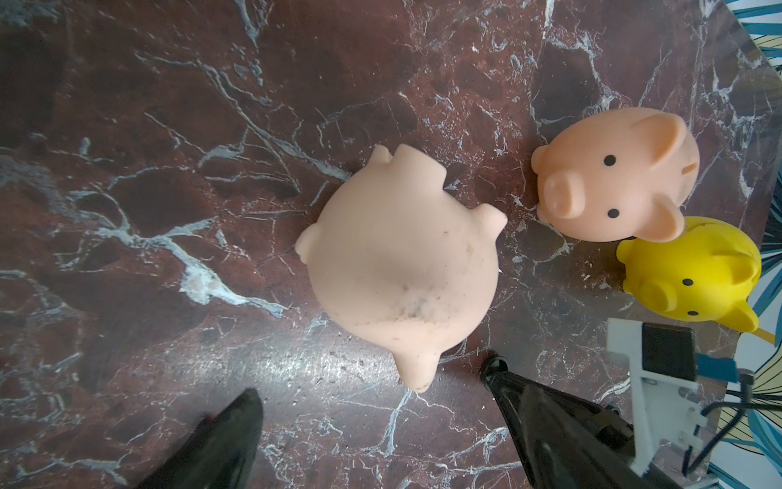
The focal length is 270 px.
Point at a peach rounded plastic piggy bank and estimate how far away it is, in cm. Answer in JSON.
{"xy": [397, 252], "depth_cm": 12.5}
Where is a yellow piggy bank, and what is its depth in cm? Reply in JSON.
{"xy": [693, 277], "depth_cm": 27.6}
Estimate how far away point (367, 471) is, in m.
0.24
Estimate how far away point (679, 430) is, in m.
0.18
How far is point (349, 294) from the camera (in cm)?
13.0
